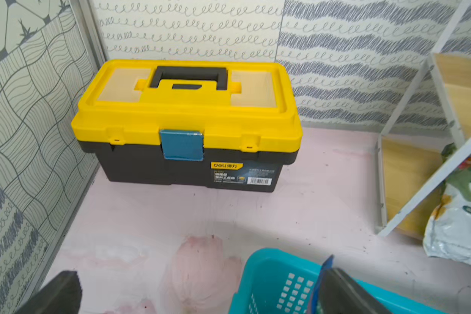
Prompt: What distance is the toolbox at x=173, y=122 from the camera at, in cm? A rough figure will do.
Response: It's roughly 38 centimeters from the lens.

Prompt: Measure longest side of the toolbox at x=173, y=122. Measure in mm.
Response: Roughly 350 millimeters.

